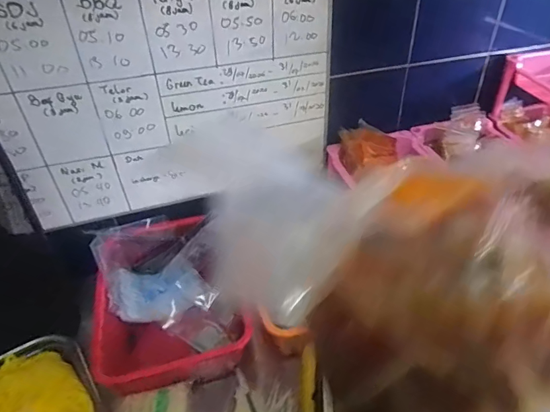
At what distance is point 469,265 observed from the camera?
0.239 m

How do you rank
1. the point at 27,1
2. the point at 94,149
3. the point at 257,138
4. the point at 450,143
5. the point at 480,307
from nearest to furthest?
1. the point at 480,307
2. the point at 27,1
3. the point at 94,149
4. the point at 257,138
5. the point at 450,143

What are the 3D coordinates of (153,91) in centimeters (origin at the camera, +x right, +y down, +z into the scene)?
(-19.0, -18.5, 67.2)

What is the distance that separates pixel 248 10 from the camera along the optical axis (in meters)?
0.634

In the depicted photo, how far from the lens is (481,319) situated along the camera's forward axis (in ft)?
0.768

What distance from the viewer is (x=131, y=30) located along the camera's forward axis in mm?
602

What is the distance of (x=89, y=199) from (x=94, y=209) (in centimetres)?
2.3

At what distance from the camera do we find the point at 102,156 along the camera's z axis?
724 mm

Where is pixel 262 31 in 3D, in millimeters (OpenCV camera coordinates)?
(-18, -284, 660)

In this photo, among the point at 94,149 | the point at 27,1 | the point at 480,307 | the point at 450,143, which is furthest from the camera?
the point at 450,143

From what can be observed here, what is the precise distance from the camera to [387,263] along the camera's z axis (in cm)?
26.8

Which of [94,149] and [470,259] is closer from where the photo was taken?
[470,259]

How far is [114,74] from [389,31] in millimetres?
486

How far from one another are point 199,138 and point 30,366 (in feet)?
1.440

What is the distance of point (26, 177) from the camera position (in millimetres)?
726

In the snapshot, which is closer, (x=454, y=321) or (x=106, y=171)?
(x=454, y=321)

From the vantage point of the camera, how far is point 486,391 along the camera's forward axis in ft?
0.804

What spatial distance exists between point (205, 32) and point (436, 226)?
513 mm

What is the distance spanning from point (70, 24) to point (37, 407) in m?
0.536

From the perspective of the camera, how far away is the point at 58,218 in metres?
0.775

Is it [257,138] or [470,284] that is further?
[257,138]

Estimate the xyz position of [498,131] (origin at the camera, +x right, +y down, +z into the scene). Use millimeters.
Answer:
(513, -173, 898)

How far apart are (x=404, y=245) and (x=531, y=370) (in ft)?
0.331
